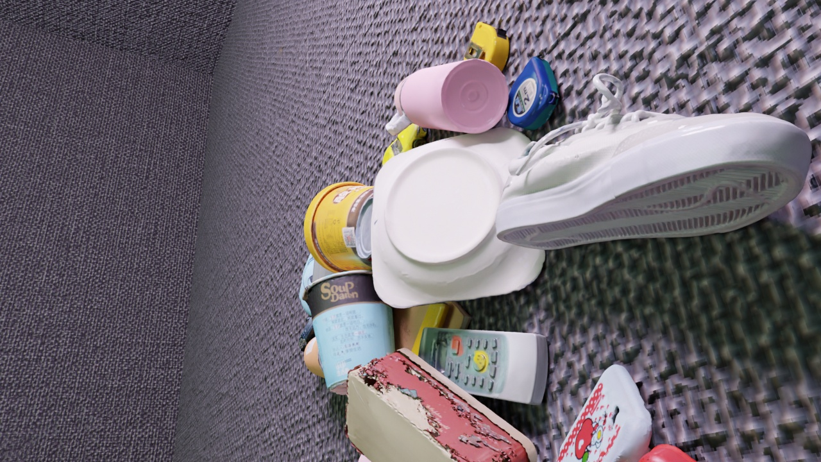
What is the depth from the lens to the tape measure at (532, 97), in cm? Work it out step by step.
Edge pixels: (547, 61), (515, 125)
Physical size across the view ~ 6.3 cm
Size in pixels = sqrt((547 - 515)**2 + (125 - 61)**2) = 72 px
Focal length ~ 590 px
Distance = focal length * physical size / size in pixels = 590 * 6.3 / 72 = 51.6 cm
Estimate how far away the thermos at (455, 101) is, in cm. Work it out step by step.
Edge pixels: (393, 97), (508, 95)
Physical size across the view ~ 11.9 cm
Size in pixels = sqrt((508 - 393)**2 + (97 - 95)**2) = 115 px
Distance = focal length * physical size / size in pixels = 590 * 11.9 / 115 = 61.1 cm
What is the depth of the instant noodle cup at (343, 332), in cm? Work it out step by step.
Edge pixels: (318, 279), (346, 393)
Physical size across the view ~ 13.6 cm
Size in pixels = sqrt((346 - 318)**2 + (393 - 279)**2) = 117 px
Distance = focal length * physical size / size in pixels = 590 * 13.6 / 117 = 68.6 cm
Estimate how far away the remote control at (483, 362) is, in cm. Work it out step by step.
Edge pixels: (418, 353), (547, 371)
Physical size across the view ~ 11.3 cm
Size in pixels = sqrt((547 - 418)**2 + (371 - 353)**2) = 130 px
Distance = focal length * physical size / size in pixels = 590 * 11.3 / 130 = 51.3 cm
